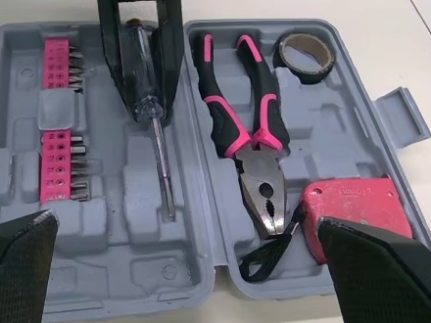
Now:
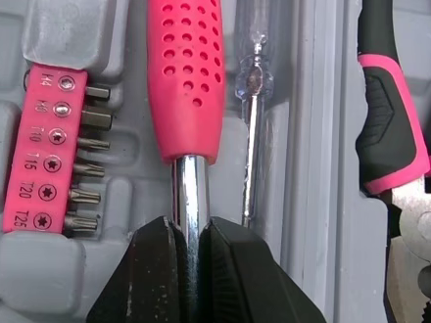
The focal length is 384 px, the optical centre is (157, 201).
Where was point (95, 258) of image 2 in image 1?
[88, 208]
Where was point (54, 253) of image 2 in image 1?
[67, 208]
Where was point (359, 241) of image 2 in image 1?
[222, 178]
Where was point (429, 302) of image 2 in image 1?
[268, 200]
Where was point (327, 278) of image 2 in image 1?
[209, 197]
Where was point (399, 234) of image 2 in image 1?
[243, 171]
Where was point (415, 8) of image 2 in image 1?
[230, 73]
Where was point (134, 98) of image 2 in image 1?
[96, 140]
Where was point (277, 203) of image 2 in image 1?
[175, 169]
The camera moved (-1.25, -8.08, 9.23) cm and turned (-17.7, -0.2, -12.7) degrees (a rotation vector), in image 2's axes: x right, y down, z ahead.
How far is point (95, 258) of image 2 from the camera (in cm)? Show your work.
Same point in image 1: (88, 208)
Lens distortion: small
Without the rotation = (88, 208) rotated by (17.7, 0.2, 12.7) degrees = (100, 71)
Parallax in y = 71 - 258 = -187 px
Pixels from centre = 71 - 201 = -130 px
Depth = (focal length · move down - pixels from centre · move ahead) / parallax = (384 · (-8.08) - (-130) · 9.23) / (-187) = (-3102.72 - (-1199.9)) / (-187) = -1902.82 / (-187) = 10.2 cm
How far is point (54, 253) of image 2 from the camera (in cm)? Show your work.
Same point in image 1: (67, 208)
Lens distortion: small
Without the rotation = (67, 208) rotated by (17.7, 0.2, 12.7) degrees = (78, 66)
Parallax in y = 66 - 253 = -187 px
Pixels from centre = 66 - 201 = -135 px
Depth = (focal length · move down - pixels from centre · move ahead) / parallax = (384 · (-8.08) - (-135) · 9.23) / (-187) = (-3102.72 - (-1246.05)) / (-187) = -1856.67 / (-187) = 9.9 cm
